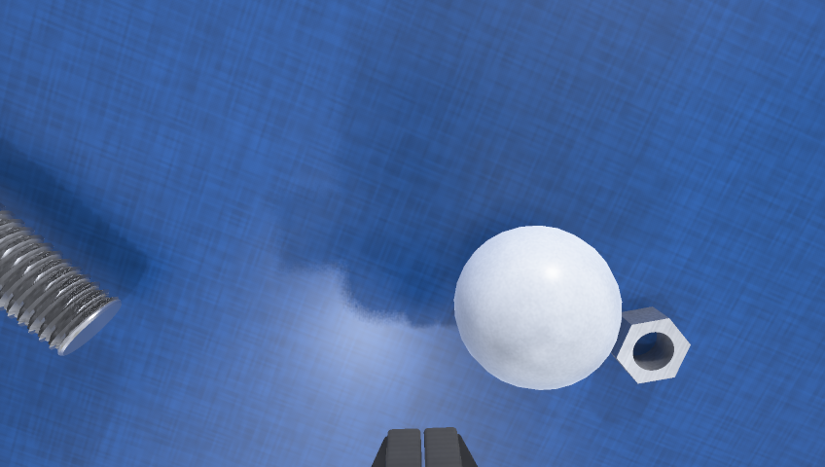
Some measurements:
Straight-line range from the fingertips to the ball: 4.2 cm.
The axial distance from the jaws to the nut is 3.6 cm.
You point straight at the nut after moving 7.5 cm to the right and 0.4 cm up.
The approach-axis offset between the TCP and the spot at pixel 738,132 is 4.3 cm.
Relative to the jaws, the side-to-side position of the spot at pixel 801,334 is 12.2 cm to the right.
